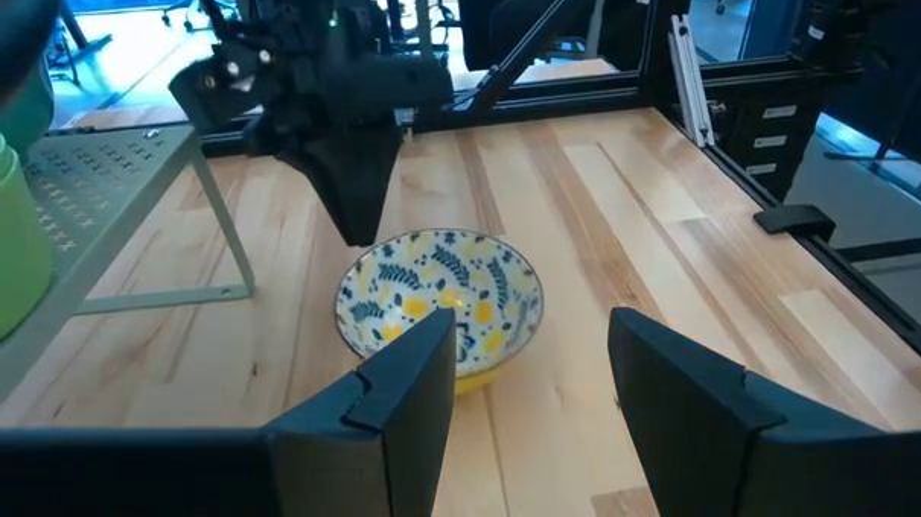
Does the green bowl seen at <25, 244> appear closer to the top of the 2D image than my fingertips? yep
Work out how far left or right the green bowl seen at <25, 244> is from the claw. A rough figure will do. 18 centimeters left
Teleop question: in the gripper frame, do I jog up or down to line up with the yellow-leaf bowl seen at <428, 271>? down
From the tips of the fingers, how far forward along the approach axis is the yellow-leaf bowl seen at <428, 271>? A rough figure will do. ~22 centimeters
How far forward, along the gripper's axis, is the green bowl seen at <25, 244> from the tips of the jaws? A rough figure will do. ~7 centimeters
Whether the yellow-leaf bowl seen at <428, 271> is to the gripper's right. nope
